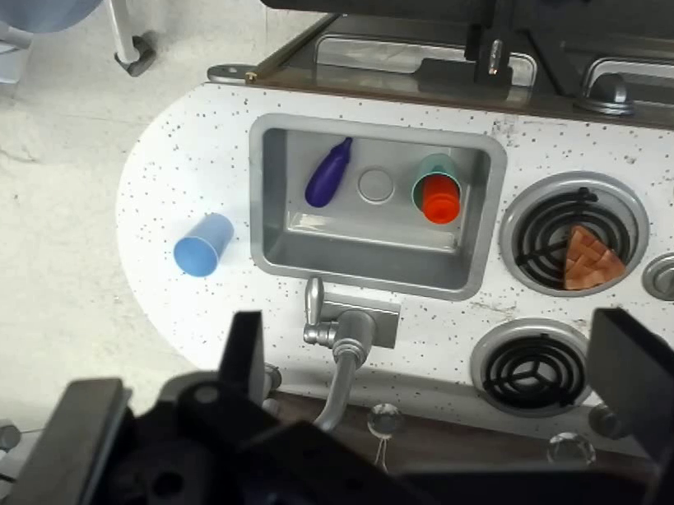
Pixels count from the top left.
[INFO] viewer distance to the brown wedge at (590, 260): 587 millimetres.
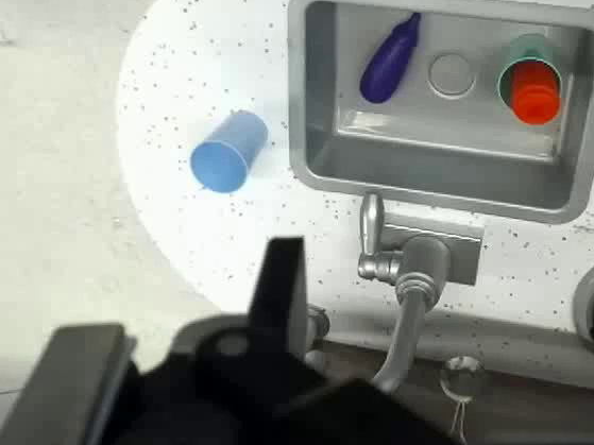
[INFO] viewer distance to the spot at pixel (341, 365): 114 millimetres.
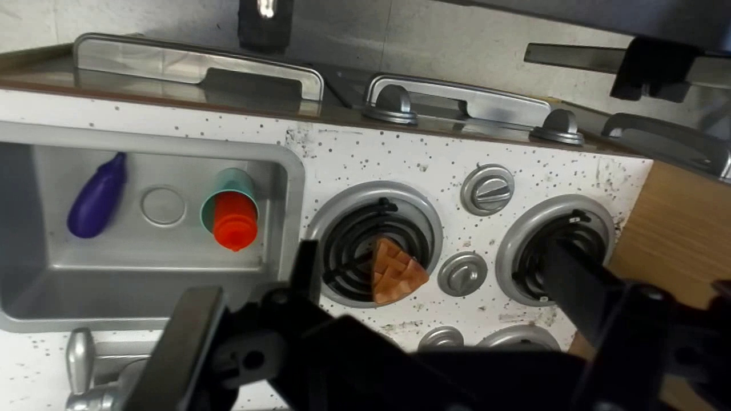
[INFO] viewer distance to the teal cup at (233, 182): 382 millimetres.
